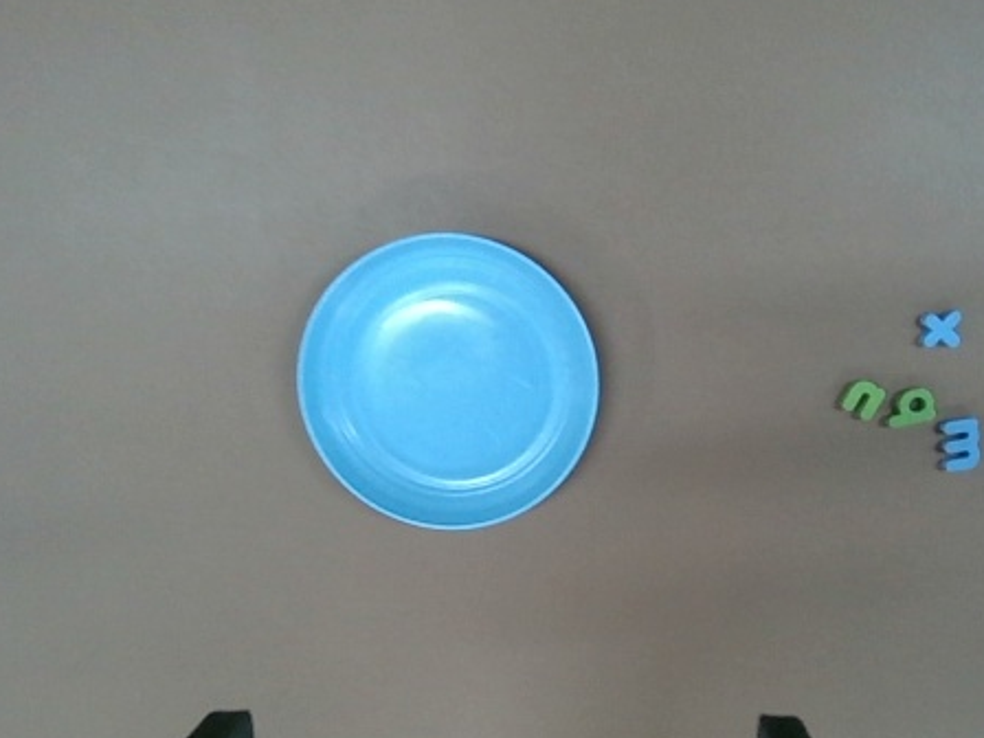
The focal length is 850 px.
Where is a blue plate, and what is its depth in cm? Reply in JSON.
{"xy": [446, 356], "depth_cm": 58.1}
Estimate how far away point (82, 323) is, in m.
0.582
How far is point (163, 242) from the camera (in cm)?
56.9
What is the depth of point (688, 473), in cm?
60.5
